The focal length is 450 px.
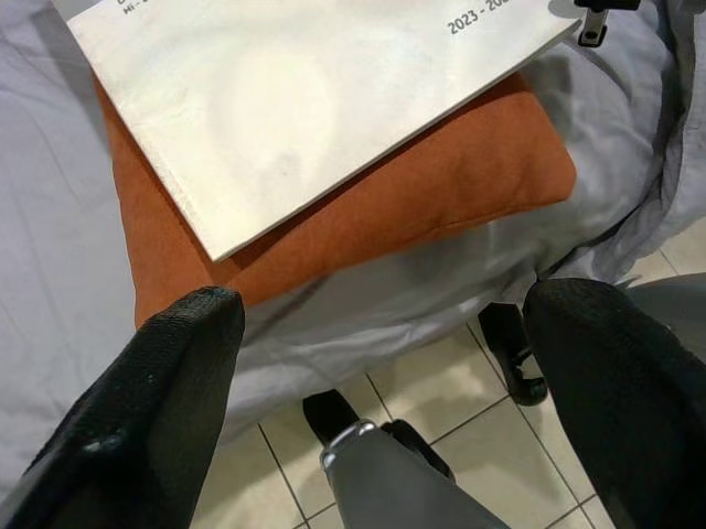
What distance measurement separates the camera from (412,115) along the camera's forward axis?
0.657 ft

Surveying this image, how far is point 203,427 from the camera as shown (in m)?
0.076

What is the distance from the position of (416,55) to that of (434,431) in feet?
2.135

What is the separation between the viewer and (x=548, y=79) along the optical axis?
0.298 m

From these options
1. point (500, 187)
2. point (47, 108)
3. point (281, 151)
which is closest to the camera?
point (281, 151)

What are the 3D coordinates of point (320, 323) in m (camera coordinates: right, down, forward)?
(-0.025, 0.039, 0.295)

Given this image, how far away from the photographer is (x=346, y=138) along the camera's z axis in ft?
0.644

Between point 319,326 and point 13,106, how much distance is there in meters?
0.235

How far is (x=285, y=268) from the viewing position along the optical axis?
20.5 cm

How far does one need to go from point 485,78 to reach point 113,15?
0.177m

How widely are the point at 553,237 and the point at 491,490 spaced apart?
529 millimetres

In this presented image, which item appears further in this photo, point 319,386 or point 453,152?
point 319,386

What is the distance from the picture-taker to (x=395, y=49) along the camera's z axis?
201mm

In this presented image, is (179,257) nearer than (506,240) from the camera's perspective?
Yes

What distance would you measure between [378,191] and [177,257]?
3.73 inches

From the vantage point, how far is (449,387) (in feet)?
2.441

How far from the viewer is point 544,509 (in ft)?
2.352

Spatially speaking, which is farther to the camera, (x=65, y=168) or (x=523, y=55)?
(x=65, y=168)

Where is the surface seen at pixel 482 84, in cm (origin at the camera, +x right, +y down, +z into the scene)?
(5.7, -8.3, 20.5)

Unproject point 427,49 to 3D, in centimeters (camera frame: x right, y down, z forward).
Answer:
(3.2, -9.9, 20.2)

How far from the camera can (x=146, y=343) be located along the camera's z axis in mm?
69

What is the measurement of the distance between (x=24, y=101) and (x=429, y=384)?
64.6 centimetres

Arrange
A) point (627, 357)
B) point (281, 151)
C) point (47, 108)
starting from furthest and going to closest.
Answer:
1. point (47, 108)
2. point (281, 151)
3. point (627, 357)
